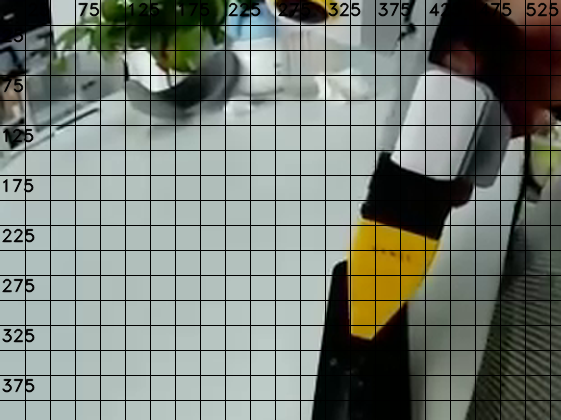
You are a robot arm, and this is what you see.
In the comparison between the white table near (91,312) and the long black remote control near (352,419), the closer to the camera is the long black remote control.
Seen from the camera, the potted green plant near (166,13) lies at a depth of 0.53 m.
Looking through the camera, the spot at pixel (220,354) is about 0.17 m away.
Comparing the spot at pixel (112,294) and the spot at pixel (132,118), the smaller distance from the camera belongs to the spot at pixel (112,294).
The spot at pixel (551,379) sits 0.12 m from the camera.
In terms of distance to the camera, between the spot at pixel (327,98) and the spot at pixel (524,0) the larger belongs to the spot at pixel (327,98).
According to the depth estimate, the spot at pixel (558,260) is 0.16 m from the camera.
